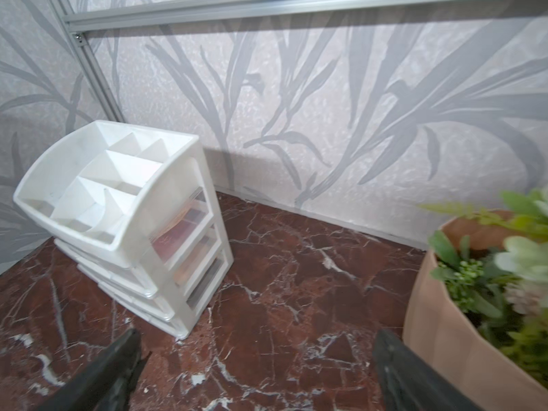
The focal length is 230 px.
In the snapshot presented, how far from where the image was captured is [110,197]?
0.882 ft

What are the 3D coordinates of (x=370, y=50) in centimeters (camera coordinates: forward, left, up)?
(36.7, -14.5, 22.1)

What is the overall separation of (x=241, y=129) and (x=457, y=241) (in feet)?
1.456

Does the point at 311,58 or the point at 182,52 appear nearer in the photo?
the point at 311,58

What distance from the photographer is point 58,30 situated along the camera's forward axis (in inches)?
20.94

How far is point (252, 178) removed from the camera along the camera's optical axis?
624 millimetres

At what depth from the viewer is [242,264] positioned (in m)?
0.481

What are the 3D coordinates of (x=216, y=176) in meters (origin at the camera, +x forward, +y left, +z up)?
(0.684, 0.176, 0.080)

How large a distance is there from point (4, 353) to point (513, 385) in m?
0.691

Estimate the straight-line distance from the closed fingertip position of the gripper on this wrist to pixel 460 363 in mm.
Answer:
244

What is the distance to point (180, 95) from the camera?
562mm

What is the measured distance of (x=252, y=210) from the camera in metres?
0.593

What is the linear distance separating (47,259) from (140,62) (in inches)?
19.71

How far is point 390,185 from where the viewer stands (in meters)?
0.482

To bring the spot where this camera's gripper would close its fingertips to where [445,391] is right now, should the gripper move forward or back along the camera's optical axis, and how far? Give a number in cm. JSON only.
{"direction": "back", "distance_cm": 2.8}

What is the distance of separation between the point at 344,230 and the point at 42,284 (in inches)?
26.54

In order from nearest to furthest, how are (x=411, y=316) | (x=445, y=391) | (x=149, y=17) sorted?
1. (x=445, y=391)
2. (x=411, y=316)
3. (x=149, y=17)

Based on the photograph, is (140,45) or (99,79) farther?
(99,79)

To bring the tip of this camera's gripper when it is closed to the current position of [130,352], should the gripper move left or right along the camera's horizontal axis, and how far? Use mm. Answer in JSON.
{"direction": "left", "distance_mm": 46}

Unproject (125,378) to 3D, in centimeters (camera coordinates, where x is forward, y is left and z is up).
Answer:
(7.8, 5.4, -5.8)

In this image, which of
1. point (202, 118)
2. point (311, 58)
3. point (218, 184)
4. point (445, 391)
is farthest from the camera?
point (218, 184)

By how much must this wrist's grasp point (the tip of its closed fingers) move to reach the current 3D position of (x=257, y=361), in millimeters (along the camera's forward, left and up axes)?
(262, 20, -175)

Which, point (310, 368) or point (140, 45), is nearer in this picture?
point (310, 368)

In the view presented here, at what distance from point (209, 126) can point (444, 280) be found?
0.545 meters

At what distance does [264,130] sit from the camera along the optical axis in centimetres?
52.5

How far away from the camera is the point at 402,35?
34.3cm

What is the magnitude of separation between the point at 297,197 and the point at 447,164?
29.9cm
